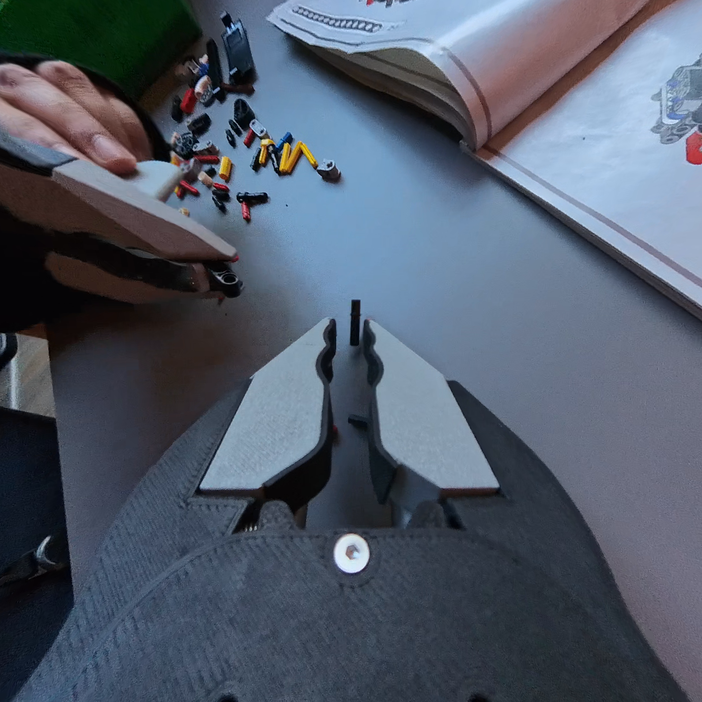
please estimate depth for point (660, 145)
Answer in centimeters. 12.0 centimeters.
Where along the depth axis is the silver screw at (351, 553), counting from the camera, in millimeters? 52 millimeters.
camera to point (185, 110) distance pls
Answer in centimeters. 28.5 centimeters.
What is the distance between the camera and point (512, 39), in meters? 0.128 meters.
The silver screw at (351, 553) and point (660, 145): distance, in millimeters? 187 millimeters.
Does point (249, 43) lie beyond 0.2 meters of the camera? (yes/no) Yes.
